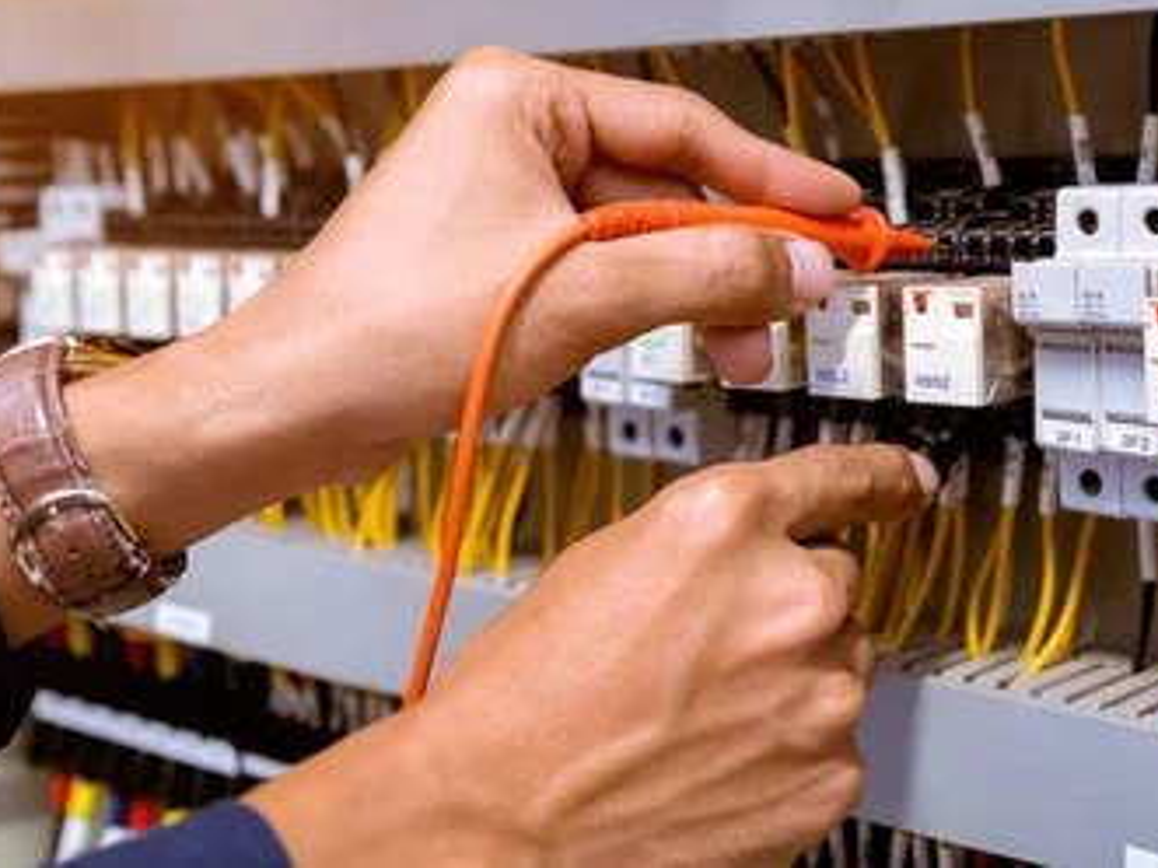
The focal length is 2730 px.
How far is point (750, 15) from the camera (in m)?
0.665
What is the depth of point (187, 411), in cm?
63.5
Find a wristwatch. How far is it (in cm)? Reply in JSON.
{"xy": [57, 481], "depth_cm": 62.9}
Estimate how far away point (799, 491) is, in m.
0.592
